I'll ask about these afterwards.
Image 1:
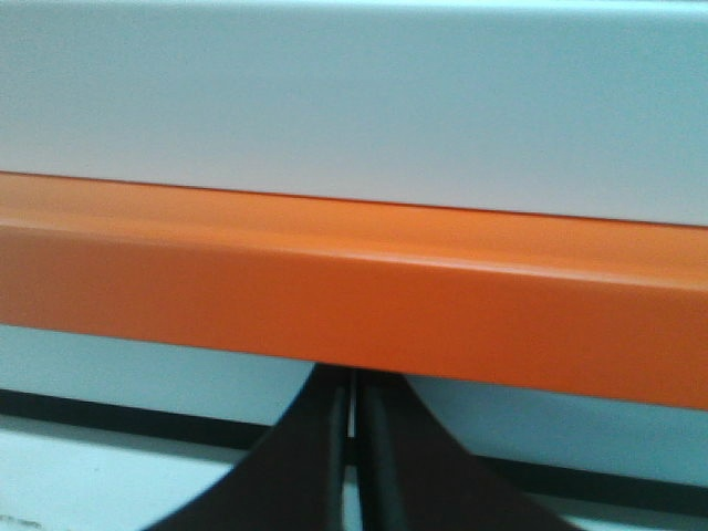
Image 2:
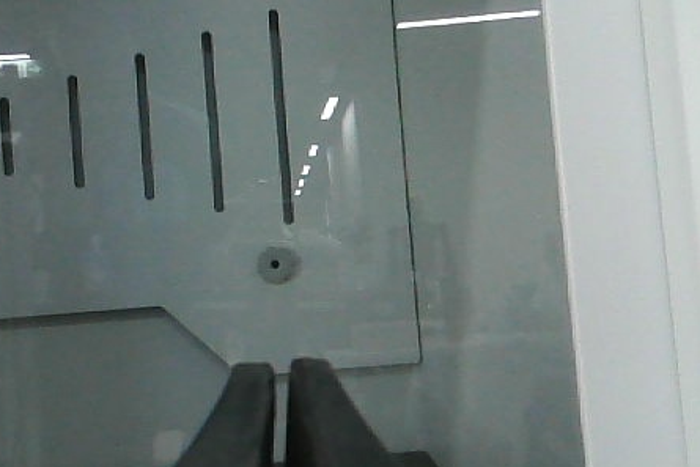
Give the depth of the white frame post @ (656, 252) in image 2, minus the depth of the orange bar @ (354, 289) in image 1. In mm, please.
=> 234 mm
